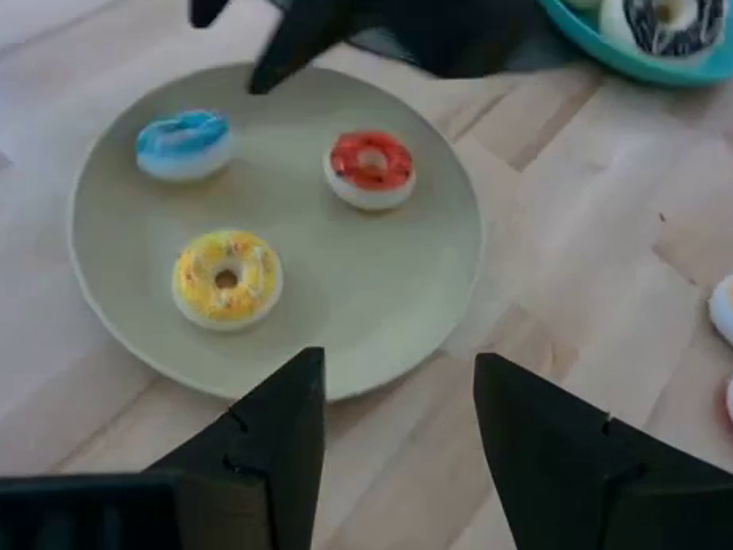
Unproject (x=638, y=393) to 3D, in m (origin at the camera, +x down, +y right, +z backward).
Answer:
(0.067, 0.154, -0.291)

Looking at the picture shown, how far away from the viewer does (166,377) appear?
0.23 m

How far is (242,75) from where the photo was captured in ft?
0.99

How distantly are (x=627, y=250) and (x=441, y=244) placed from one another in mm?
138

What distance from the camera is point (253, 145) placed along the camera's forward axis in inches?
11.73

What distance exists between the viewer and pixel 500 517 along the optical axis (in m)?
0.24

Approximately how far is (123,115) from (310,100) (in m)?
0.11

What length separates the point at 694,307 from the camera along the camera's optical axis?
0.33 m

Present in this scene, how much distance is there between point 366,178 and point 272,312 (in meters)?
0.09

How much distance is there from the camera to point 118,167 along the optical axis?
0.26m

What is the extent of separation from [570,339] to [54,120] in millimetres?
316

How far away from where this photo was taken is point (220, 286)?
0.25m

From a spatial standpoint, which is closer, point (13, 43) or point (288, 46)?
point (288, 46)

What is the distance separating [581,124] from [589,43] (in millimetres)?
69

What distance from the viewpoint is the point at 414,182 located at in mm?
299

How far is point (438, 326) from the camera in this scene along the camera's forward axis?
0.834ft

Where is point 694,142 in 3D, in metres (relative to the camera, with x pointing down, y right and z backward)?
(-0.104, 0.258, -0.407)

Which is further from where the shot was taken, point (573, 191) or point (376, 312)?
point (573, 191)

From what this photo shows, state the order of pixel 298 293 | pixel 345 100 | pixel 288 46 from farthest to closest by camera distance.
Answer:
pixel 345 100 → pixel 298 293 → pixel 288 46

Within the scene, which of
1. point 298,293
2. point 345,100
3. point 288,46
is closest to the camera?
point 288,46

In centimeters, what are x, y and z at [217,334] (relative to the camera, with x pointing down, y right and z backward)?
(2.8, -7.0, -24.0)

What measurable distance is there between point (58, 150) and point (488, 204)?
0.25 meters

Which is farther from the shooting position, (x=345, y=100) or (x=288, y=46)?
(x=345, y=100)
